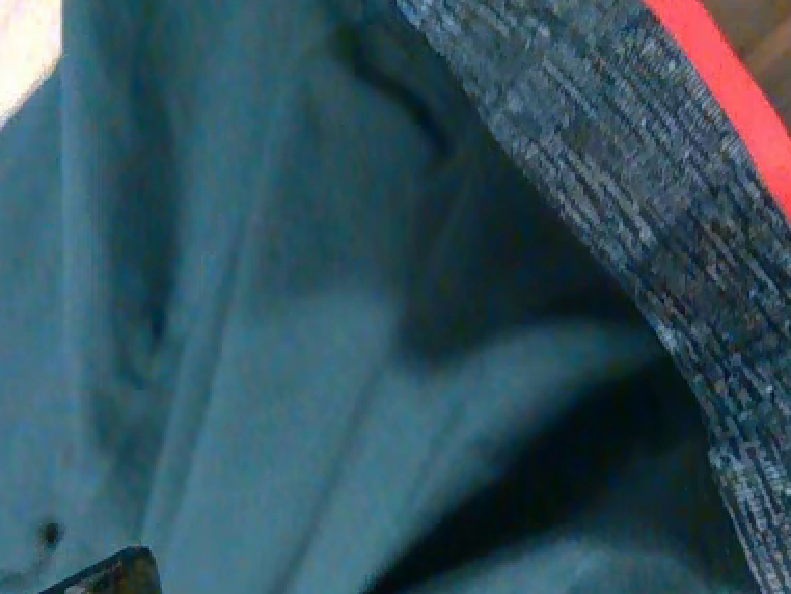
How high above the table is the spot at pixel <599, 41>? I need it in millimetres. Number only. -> 19
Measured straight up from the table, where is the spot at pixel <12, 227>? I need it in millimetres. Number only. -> 0
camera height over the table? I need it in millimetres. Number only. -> 162
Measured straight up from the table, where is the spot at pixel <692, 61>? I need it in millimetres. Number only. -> 21
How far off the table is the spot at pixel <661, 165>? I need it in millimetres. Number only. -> 17
